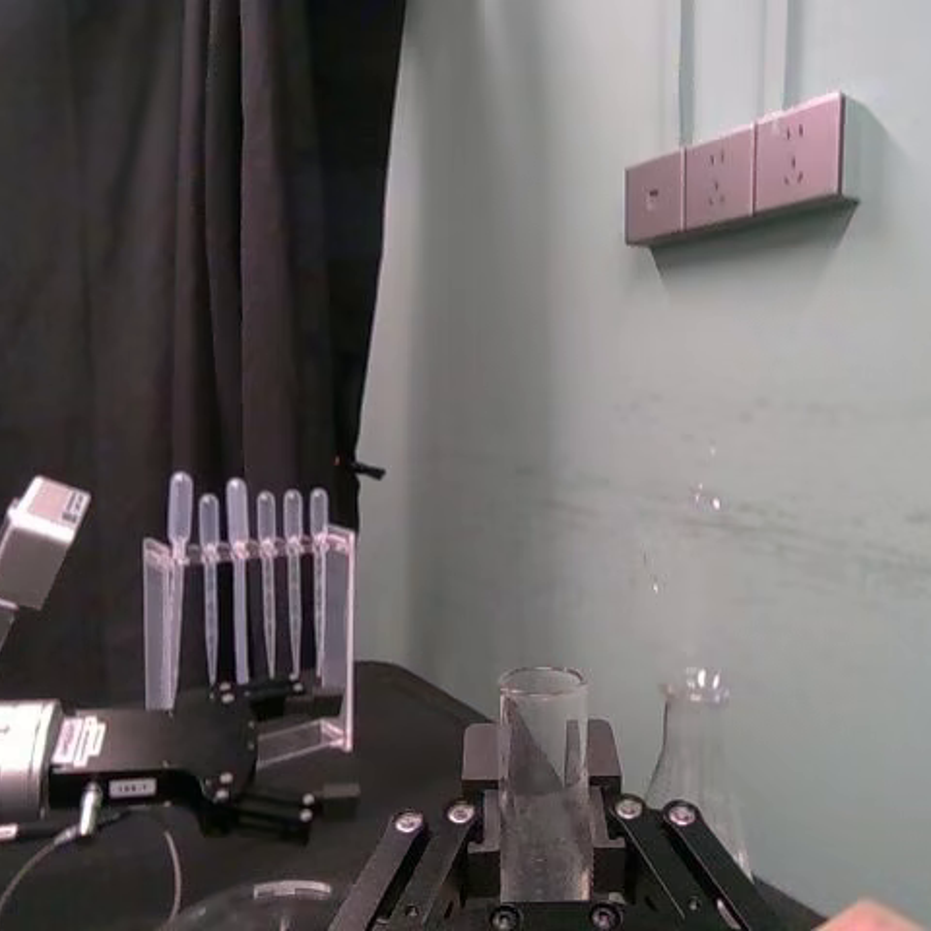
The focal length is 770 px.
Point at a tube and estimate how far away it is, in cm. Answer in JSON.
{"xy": [544, 732], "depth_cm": 14.4}
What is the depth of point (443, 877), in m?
0.132
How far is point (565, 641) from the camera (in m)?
1.068
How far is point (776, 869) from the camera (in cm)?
80.0
